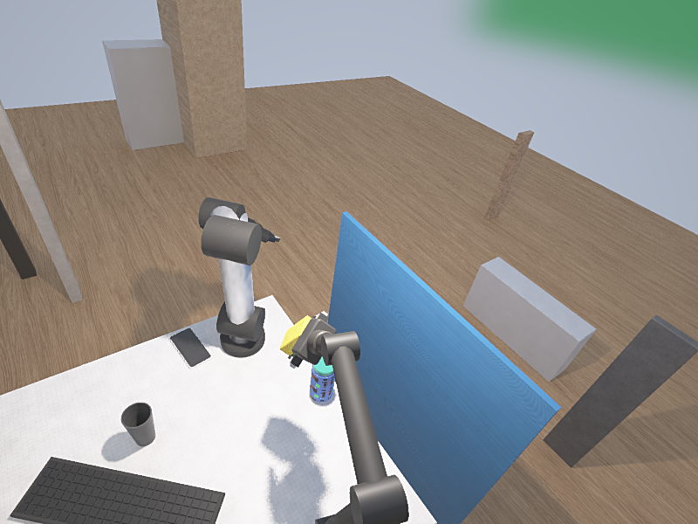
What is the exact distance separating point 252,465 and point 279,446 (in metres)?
0.080

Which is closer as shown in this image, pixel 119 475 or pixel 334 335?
pixel 334 335

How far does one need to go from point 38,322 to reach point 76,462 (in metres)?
1.658

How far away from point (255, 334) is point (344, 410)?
2.283ft

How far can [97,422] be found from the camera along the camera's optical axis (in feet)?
3.535

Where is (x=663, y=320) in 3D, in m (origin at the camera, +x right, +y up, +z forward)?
(1.142, -0.214, 1.483)

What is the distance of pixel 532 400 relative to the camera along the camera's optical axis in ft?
3.289

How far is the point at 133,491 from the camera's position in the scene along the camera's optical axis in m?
0.951

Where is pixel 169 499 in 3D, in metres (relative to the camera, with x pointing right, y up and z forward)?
(-0.416, -0.550, 0.948)

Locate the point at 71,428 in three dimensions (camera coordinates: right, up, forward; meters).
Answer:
(-0.717, -0.430, 1.058)

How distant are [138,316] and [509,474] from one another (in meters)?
2.147

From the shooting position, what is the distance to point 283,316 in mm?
1432

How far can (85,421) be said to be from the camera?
3.529 ft

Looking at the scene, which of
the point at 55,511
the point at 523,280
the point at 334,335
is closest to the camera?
the point at 334,335

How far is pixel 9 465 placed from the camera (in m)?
0.975

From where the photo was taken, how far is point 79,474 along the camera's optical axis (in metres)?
0.967

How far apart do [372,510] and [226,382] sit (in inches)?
33.13

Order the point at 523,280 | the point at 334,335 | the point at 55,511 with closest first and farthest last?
the point at 334,335 → the point at 55,511 → the point at 523,280

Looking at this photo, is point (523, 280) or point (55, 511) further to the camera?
point (523, 280)

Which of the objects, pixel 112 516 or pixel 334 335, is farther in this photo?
pixel 112 516

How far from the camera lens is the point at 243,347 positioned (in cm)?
127.2

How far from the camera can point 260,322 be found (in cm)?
126.9

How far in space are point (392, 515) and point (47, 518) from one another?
0.866m
